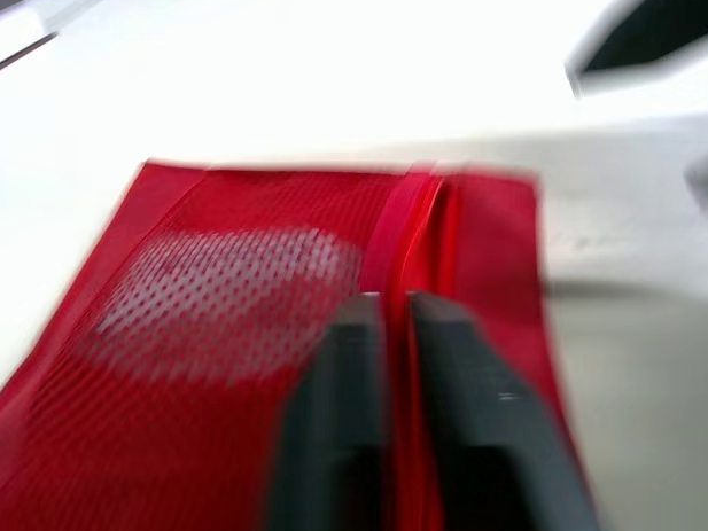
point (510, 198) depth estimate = 15.6 cm
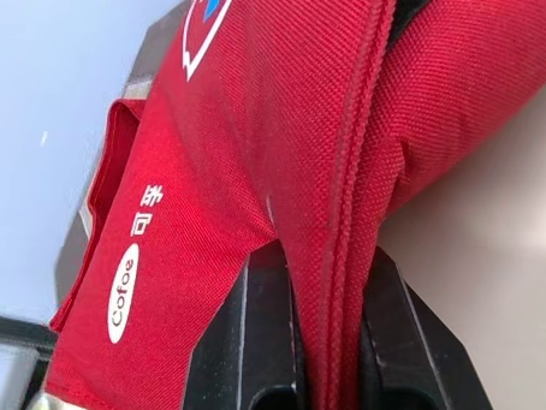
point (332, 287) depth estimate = 6.3 cm
